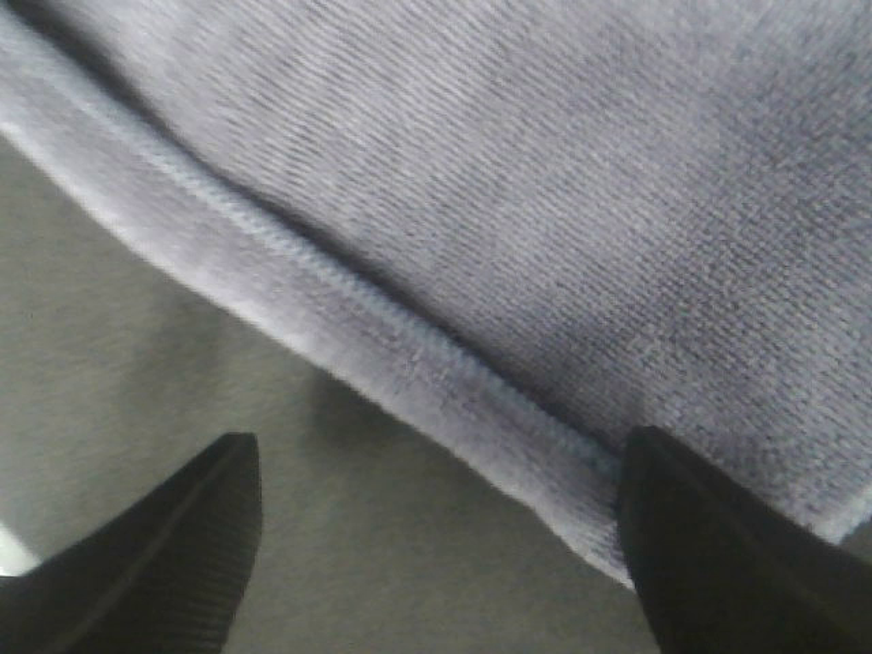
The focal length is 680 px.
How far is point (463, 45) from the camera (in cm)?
11.6
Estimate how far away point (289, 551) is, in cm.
15.8
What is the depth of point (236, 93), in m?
0.125
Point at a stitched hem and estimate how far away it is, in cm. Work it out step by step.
Position in the image: (409, 326)
Edge pixels: (279, 342), (338, 263)
Apparent span = √((338 − 279)² + (342 − 263)²) = 99 px
Physical span ≈ 2.0 cm
Distance = focal length × physical span / apparent span = 680 × 2.0 / 99 = 13.7 cm
